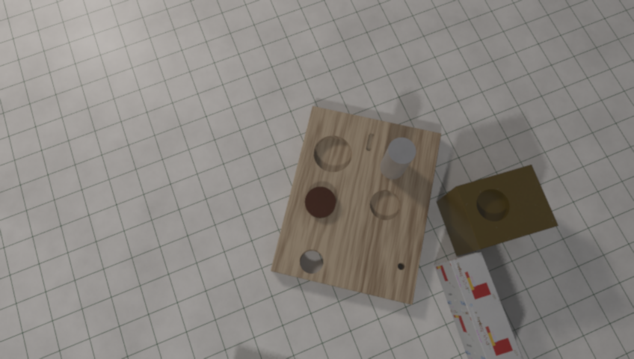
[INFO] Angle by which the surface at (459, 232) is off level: 90°
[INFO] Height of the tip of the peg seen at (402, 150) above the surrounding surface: 62 mm
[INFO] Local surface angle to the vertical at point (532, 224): 90°
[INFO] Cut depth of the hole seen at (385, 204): 6 mm
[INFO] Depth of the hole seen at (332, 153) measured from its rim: 10 mm
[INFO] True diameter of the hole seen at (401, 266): 8 mm
